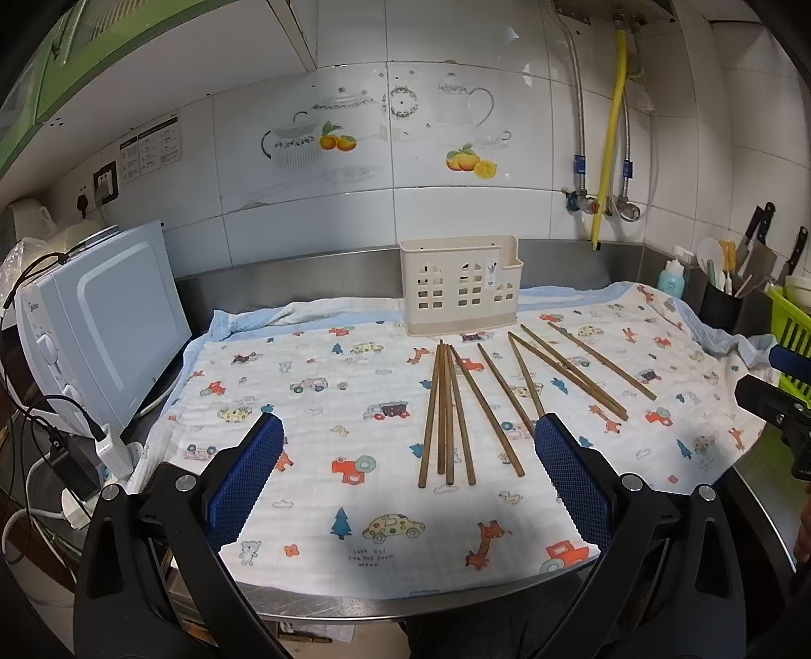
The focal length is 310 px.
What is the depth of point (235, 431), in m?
0.322
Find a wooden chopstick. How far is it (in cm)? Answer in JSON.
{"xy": [603, 360], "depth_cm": 40.5}
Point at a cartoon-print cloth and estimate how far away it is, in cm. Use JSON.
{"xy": [342, 520], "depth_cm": 23.2}
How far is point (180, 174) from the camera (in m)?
0.430
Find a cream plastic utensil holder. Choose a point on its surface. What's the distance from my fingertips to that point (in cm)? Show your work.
Where the fingertips would meet: pixel (408, 409), depth ~ 13.1 cm
Cream plastic utensil holder: pixel (460, 284), depth ~ 46.4 cm
Ahead = object depth - fingertip depth = 46.4 - 13.1 = 33.3 cm
Right of the fingertips ~ 7.8 cm
Down from the fingertips ~ -10.0 cm
Straight-line distance = sqrt(ahead**2 + right**2 + down**2) = sqrt(33.3**2 + 7.8**2 + (-10.0)**2) = 35.6 cm
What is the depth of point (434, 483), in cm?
26.7
